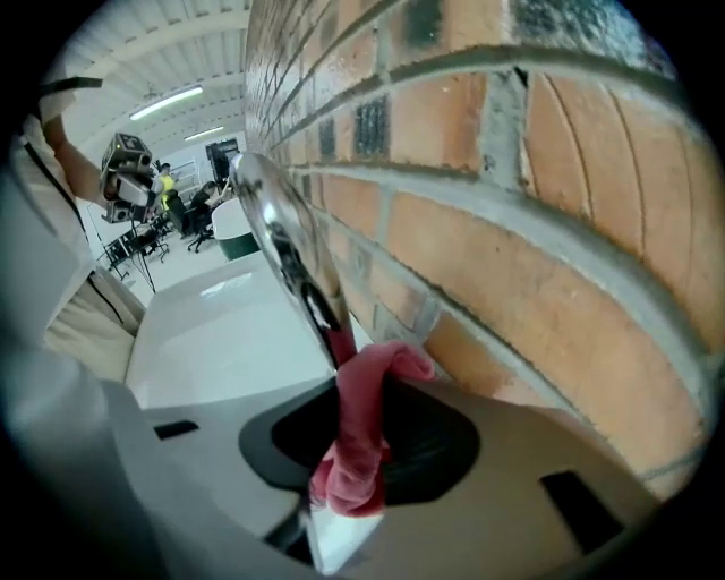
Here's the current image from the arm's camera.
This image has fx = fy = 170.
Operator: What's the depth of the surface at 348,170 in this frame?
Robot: 14.1 centimetres
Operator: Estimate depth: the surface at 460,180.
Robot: 6.7 centimetres
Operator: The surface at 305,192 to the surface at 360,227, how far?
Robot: 18.4 centimetres
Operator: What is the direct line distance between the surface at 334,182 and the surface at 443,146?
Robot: 13.5 centimetres
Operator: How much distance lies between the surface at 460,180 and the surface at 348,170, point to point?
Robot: 11.1 centimetres
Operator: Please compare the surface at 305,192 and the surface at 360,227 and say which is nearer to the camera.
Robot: the surface at 360,227
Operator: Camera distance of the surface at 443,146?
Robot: 6.5 centimetres
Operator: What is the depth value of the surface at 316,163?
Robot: 19.1 centimetres
